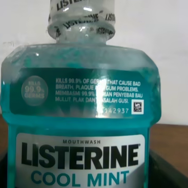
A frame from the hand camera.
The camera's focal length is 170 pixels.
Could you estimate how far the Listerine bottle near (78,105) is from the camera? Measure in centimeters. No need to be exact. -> 6
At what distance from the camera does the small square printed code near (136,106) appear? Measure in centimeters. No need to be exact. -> 7
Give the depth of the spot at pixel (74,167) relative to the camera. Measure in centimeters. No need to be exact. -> 6
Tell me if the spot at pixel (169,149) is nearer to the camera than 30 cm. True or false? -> True
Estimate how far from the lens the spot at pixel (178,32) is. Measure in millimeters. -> 192
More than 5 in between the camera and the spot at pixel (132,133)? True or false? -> False
